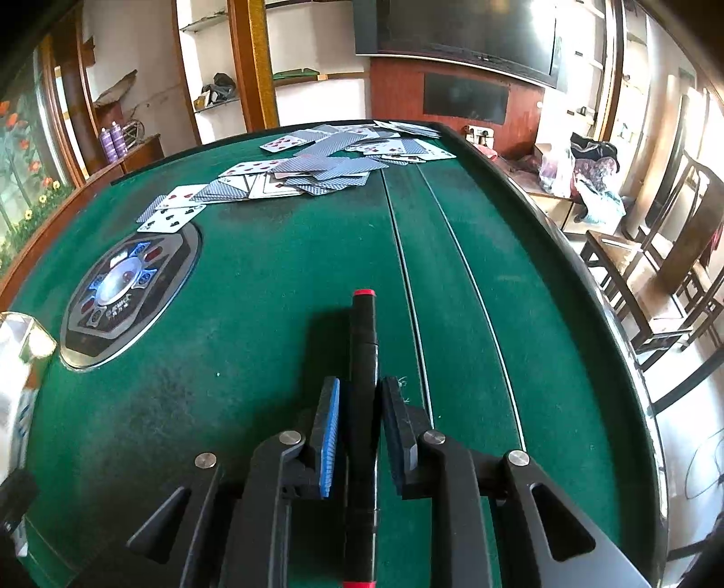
So how far away from us is the point at 150,278 in this picture?
=> Approx. 0.196 m
Hey, which is nearer the camera, the round control panel located at 122,285 or the point at 461,381?
=> The point at 461,381
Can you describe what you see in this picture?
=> A gripper is around a dark stick with red ends over a green-topped table, with scattered playing cards, an oval control panel and wooden chairs nearby.
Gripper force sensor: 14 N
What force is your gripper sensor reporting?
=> My gripper force sensor reads 14 N.
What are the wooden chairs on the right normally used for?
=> Sitting on
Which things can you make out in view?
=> Playing cards, green table, control panel, dark stick, chairs, shelves, screen
